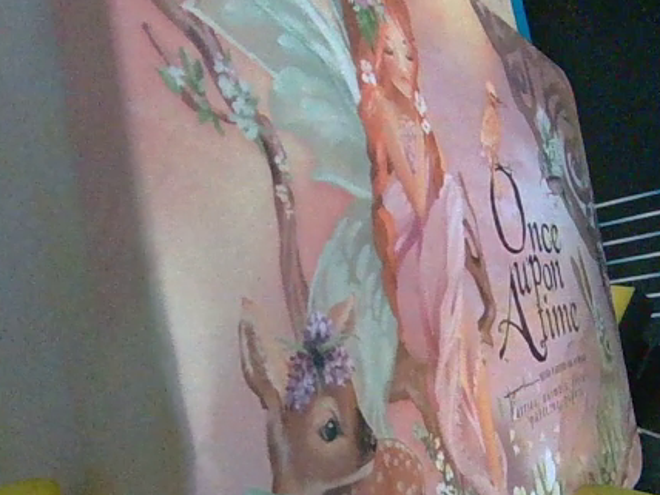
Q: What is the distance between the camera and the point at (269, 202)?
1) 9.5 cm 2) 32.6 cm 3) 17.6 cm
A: 1
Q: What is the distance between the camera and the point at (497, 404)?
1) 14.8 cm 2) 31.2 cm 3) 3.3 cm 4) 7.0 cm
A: 1
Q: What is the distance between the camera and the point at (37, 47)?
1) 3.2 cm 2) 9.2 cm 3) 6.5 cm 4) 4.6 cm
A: 2
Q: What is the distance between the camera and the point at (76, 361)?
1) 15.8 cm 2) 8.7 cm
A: 2
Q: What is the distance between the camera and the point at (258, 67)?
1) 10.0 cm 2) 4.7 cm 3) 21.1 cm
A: 1
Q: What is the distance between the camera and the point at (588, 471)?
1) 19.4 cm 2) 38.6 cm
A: 1
